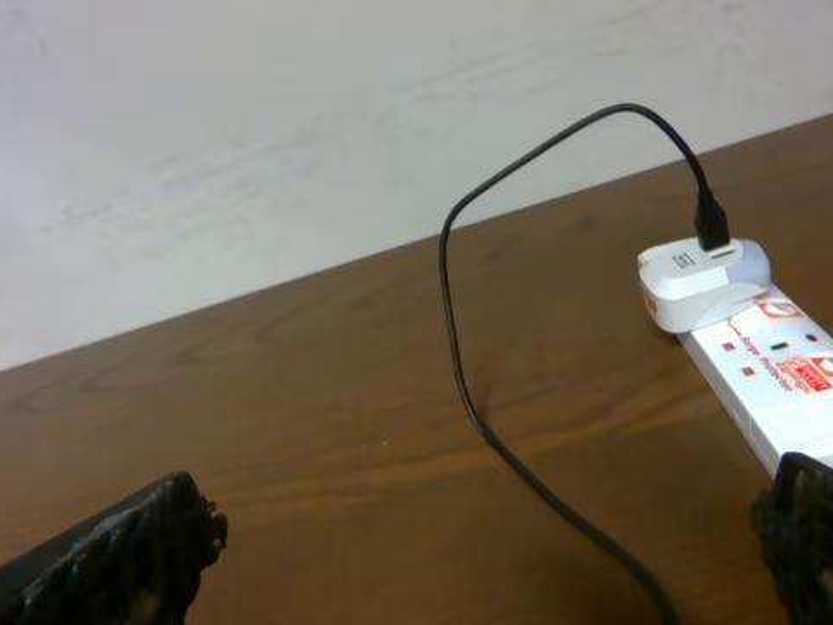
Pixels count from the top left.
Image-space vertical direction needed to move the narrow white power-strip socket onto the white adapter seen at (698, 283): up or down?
up

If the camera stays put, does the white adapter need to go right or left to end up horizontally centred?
left

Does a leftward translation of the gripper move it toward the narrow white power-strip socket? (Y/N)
N

